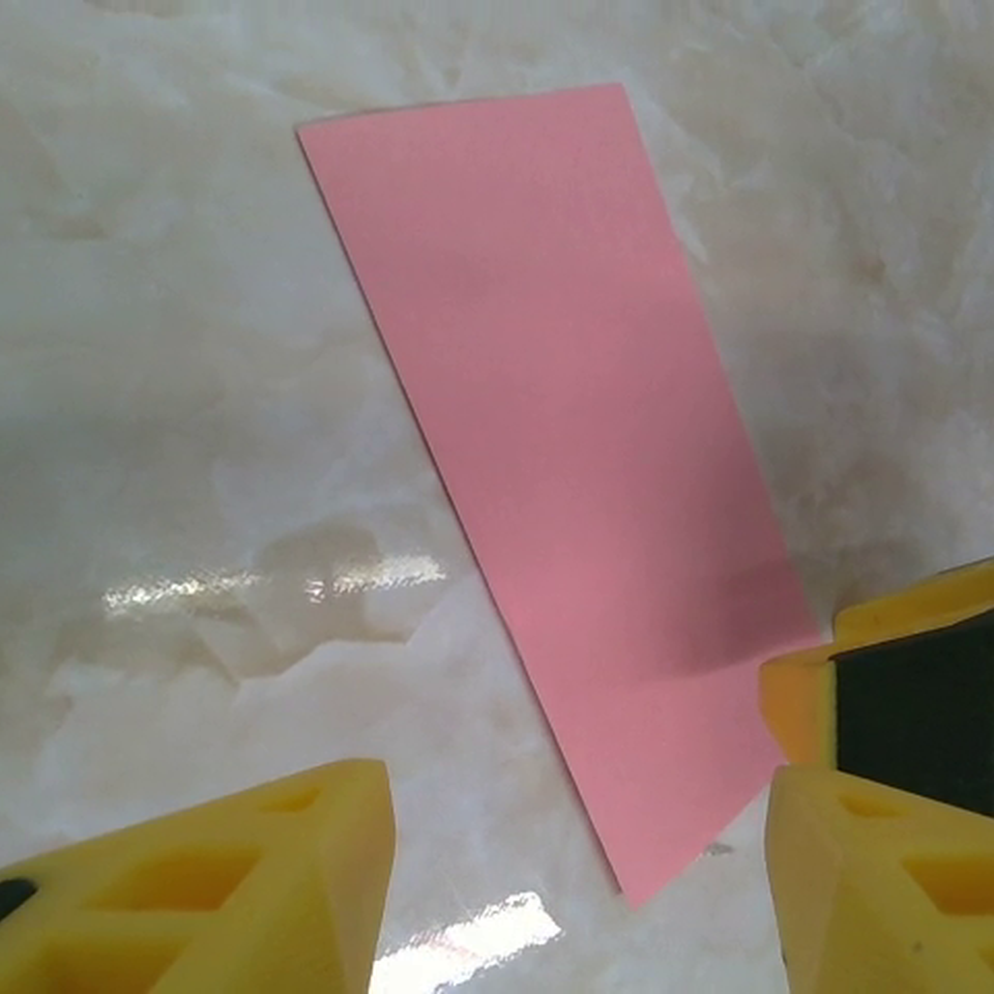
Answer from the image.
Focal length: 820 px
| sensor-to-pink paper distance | 19.6 centimetres |
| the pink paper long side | 19.4 centimetres |
